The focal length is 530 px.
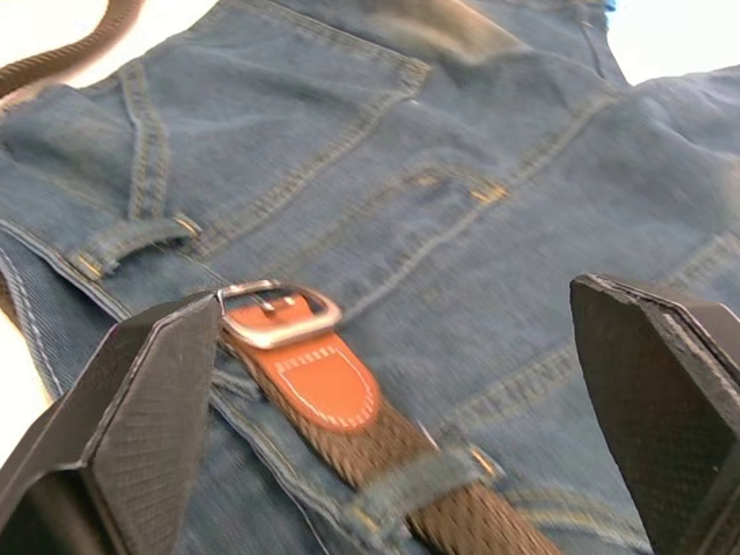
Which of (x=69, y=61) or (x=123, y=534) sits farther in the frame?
(x=69, y=61)

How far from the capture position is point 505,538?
0.467 ft

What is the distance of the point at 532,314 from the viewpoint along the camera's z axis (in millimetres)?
220

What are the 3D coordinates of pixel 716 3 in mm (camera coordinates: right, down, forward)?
(308, -243, 460)

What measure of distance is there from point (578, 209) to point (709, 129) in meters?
0.137

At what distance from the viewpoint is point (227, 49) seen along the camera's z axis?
0.326 metres

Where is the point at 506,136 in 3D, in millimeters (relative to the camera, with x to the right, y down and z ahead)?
(76, -78, 293)

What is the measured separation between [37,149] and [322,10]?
8.53 inches

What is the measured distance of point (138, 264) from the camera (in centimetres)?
20.6

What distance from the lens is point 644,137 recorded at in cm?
30.8

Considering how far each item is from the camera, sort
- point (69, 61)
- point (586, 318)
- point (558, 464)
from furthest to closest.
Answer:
point (69, 61), point (558, 464), point (586, 318)

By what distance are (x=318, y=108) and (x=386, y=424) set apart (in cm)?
19.6

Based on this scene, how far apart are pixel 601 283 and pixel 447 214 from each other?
161 mm

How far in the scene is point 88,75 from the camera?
0.988 feet

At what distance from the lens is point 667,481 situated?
7.0 centimetres

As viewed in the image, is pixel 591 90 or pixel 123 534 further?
pixel 591 90

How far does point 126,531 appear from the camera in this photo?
0.207ft

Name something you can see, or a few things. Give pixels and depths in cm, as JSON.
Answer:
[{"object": "rectangular silver metal buckle", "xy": [279, 314], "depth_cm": 18.6}]
